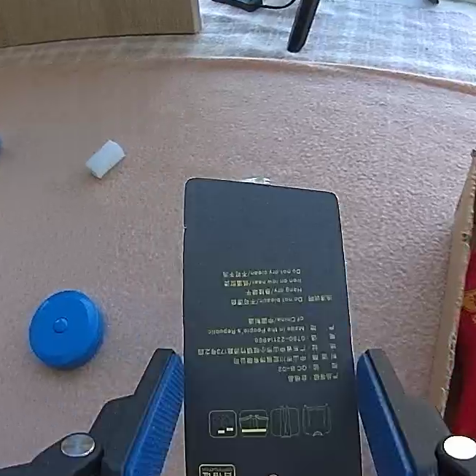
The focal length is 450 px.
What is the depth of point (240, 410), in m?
0.116
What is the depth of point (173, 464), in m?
0.213
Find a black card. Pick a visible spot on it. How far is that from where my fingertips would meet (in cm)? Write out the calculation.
Where the fingertips would meet: pixel (271, 368), depth ~ 12.9 cm
Black card: pixel (271, 411), depth ~ 11.6 cm
Ahead = object depth - fingertip depth = 11.6 - 12.9 = -1.3 cm
Right of the fingertips ~ 0.0 cm
Down from the fingertips ~ 0.9 cm
Total distance = sqrt(ahead**2 + right**2 + down**2) = sqrt((-1.3)**2 + 0.0**2 + 0.9**2) = 1.6 cm
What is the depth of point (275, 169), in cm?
31.4
